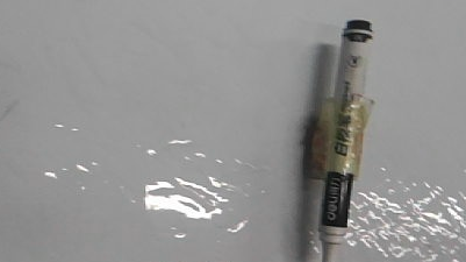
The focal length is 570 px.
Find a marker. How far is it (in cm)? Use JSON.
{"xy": [350, 103], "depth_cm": 29.2}
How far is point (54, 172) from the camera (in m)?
0.267
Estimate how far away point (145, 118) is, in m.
0.279
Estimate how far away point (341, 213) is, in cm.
28.9
